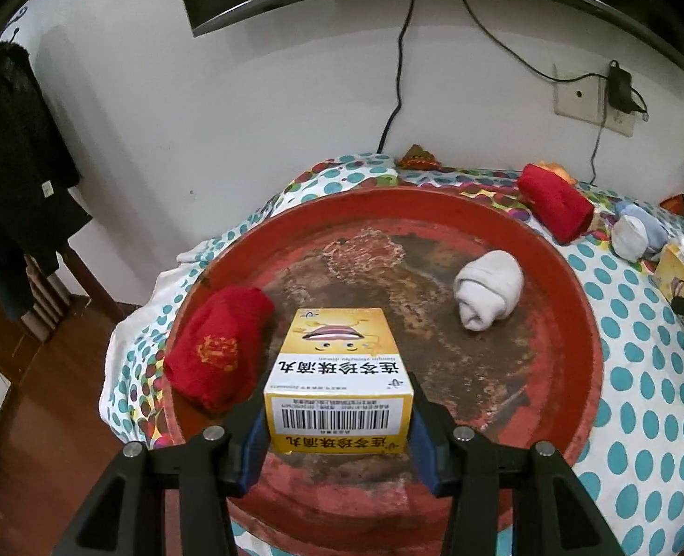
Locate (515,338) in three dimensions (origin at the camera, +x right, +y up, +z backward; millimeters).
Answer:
(132, -43, -185)

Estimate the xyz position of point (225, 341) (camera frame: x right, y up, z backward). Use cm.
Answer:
(-7.6, -4.1, -17.4)

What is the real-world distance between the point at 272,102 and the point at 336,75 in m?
0.12

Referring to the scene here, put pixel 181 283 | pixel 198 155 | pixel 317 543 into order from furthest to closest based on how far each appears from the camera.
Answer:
pixel 181 283, pixel 198 155, pixel 317 543

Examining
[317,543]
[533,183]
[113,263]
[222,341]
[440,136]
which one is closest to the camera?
[317,543]

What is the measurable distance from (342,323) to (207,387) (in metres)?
0.10

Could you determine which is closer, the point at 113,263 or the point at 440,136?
the point at 440,136

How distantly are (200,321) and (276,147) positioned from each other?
0.41 m

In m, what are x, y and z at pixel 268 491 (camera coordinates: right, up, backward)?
(-0.044, -0.128, -0.134)

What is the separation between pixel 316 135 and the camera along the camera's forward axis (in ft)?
1.49

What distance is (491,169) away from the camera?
1.330ft

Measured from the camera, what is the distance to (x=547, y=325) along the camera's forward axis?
0.18 m

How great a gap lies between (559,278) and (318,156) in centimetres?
42.7

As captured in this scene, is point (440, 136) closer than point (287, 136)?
Yes

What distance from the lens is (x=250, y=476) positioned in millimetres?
65

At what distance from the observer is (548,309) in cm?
19.2

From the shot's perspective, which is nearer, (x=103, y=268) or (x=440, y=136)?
(x=440, y=136)

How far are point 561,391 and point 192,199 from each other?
0.75 meters

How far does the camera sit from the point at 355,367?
10.4 centimetres

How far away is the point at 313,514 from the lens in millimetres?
121

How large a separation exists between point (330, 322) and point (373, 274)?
128 mm

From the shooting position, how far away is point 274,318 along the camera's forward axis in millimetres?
243

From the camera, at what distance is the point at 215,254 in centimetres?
58.4
